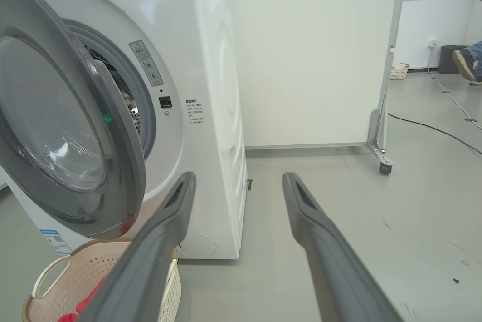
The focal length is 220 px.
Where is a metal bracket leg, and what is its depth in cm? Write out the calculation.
Position in the image: (386, 162)
Edge pixels: (370, 119), (384, 174)
Apparent size = √((384 − 370)² + (174 − 119)²) = 57 px
Actual size ≈ 24.6 cm
Depth = focal length × actual size / apparent size = 220 × 24.6 / 57 = 94.9 cm
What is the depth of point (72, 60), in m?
0.24
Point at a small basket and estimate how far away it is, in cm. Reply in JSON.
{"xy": [92, 260], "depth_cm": 56.6}
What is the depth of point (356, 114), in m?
0.95
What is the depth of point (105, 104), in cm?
25.4
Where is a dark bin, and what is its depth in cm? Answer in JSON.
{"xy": [446, 68], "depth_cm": 227.5}
